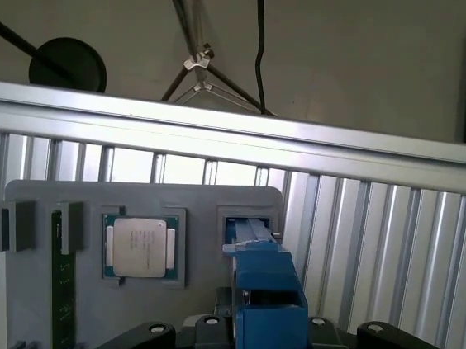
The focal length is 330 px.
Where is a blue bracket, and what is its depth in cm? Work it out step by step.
Location: (271, 313)
Endpoints: (238, 304), (304, 296)
Size in the image = sqrt((304 - 238)^2 + (304 - 296)^2) = 66 px
True size: about 2.3 cm
Distance from the camera = focal length * true size / size in the image = 330 * 2.3 / 66 = 11.5 cm
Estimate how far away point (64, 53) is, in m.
1.046
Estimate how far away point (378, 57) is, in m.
1.103
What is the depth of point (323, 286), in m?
0.258
